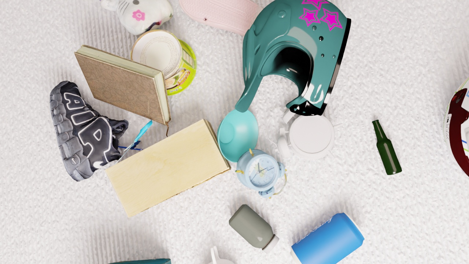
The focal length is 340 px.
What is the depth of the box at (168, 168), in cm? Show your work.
Edge pixels: (116, 193), (217, 143)
True size across the view ≈ 25.6 cm
Size in pixels = √((217 − 116)² + (193 − 143)²) = 113 px
Depth = focal length × true size ÷ size in pixels = 340 × 25.6 ÷ 113 = 77.0 cm
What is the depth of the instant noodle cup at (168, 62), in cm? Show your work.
Edge pixels: (140, 35), (190, 83)
True size across the view ≈ 16.1 cm
Size in pixels = √((190 − 140)² + (83 − 35)²) = 69 px
Depth = focal length × true size ÷ size in pixels = 340 × 16.1 ÷ 69 = 79.3 cm
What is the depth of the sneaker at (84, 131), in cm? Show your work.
Edge pixels: (74, 83), (75, 180)
True size across the view ≈ 22.7 cm
Size in pixels = √((75 − 74)² + (180 − 83)²) = 97 px
Depth = focal length × true size ÷ size in pixels = 340 × 22.7 ÷ 97 = 79.6 cm
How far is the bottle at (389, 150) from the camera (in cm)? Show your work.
Edge pixels: (374, 120), (395, 173)
True size across the view ≈ 12.5 cm
Size in pixels = √((395 − 374)² + (173 − 120)²) = 57 px
Depth = focal length × true size ÷ size in pixels = 340 × 12.5 ÷ 57 = 74.6 cm
